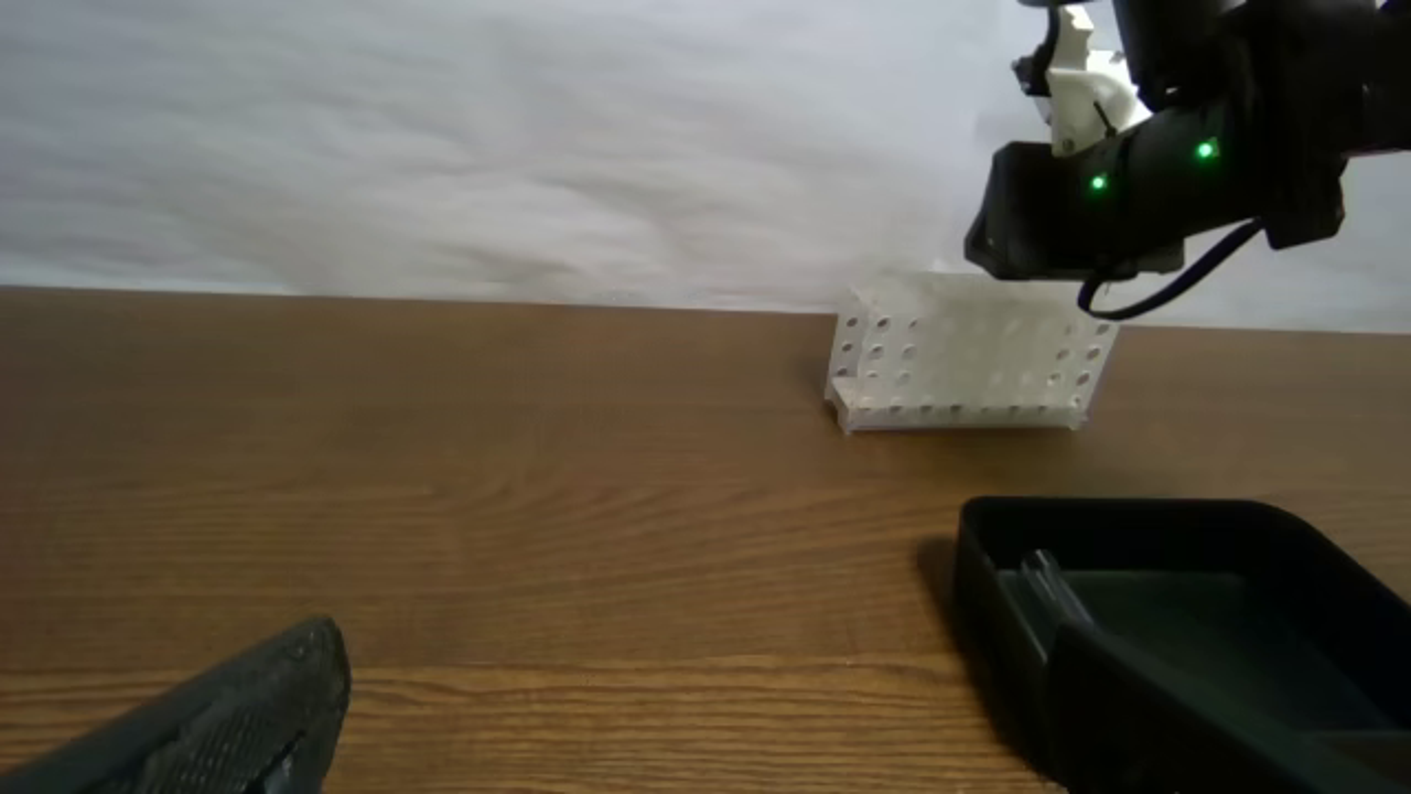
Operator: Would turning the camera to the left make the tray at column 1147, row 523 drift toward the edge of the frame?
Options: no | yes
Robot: yes
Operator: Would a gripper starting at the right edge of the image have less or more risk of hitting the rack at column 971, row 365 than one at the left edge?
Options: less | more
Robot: more
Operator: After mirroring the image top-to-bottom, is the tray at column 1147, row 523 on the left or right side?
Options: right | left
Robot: right
